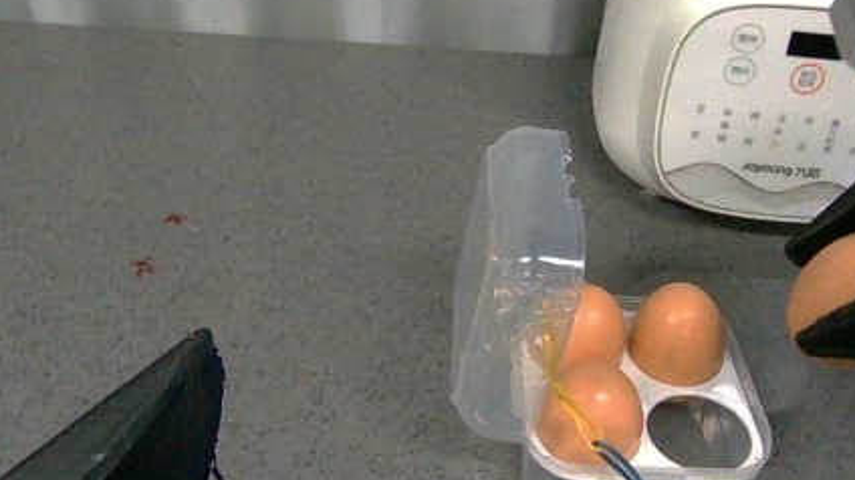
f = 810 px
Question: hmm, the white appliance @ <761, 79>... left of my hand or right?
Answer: right

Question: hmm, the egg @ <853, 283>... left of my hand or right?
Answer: right

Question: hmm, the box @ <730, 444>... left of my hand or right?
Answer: right

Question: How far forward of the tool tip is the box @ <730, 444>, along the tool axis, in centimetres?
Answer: 15.0

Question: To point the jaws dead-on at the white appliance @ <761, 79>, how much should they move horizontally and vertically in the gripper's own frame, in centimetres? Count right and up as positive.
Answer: (14.7, -9.7)

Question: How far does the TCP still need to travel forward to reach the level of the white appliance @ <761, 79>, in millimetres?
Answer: 333

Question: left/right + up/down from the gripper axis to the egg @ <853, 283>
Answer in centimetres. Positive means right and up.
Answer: (11.2, -8.5)

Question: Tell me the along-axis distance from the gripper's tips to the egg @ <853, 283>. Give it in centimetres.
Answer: 13.1

